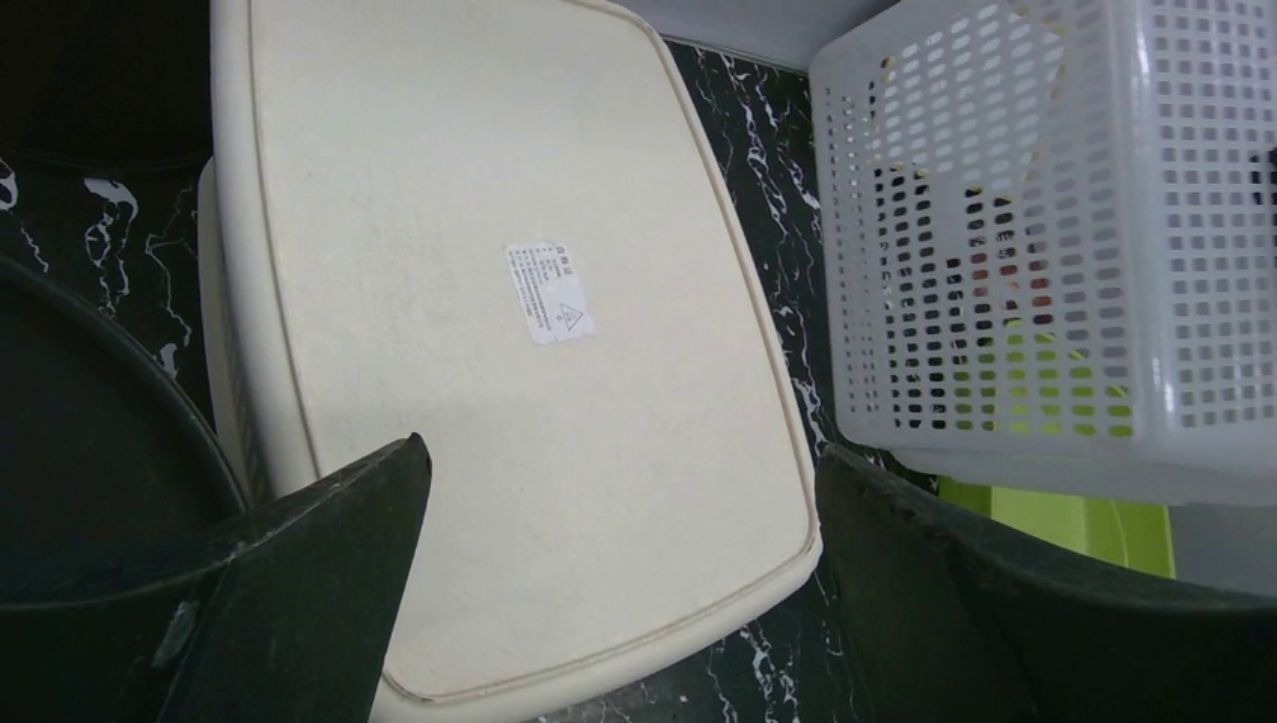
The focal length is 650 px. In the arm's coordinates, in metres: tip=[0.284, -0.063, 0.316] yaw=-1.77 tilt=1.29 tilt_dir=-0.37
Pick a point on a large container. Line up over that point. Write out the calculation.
Large container: at (481, 282)
Going straight down, the gripper lands at: (473, 515)
Gap right in the image ≈ -0.005 m
Gap up in the image ≈ 0.095 m
Image right, in the arm's axes = (cos(yaw), sin(yaw)) = (cos(-1.77), sin(-1.77)) = (-0.198, -0.980)
Image up, in the arm's axes = (-sin(yaw), cos(yaw)) = (0.980, -0.198)
Move = gap right · image right + gap up · image up = -0.005 · (-0.198, -0.980) + 0.095 · (0.980, -0.198) = (0.094, -0.014) m
Goal = tip + move = (0.284, -0.063) + (0.094, -0.014) = (0.378, -0.077) m
Length of the move = √(0.094² + (-0.014)²) = 0.095 m
Lined up already (within 0.02 m)? 0.095 ≥ 0.02, so no
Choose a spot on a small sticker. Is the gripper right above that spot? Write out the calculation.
Small sticker: at (542, 270)
Going straight down, the gripper lands at: (473, 515)
Gap right in the image ≈ 0.022 m
Gap up in the image ≈ 0.108 m
Image right, in the arm's axes = (cos(yaw), sin(yaw)) = (cos(-1.77), sin(-1.77)) = (-0.198, -0.980)
Image up, in the arm's axes = (-sin(yaw), cos(yaw)) = (0.980, -0.198)
Move = gap right · image right + gap up · image up = 0.022 · (-0.198, -0.980) + 0.108 · (0.980, -0.198) = (0.101, -0.043) m
Goal = tip + move = (0.284, -0.063) + (0.101, -0.043) = (0.385, -0.106) m
Length of the move = √(0.101² + (-0.043)²) = 0.110 m
Lined up (within 0.02 m)? 0.110 ≥ 0.02, so no
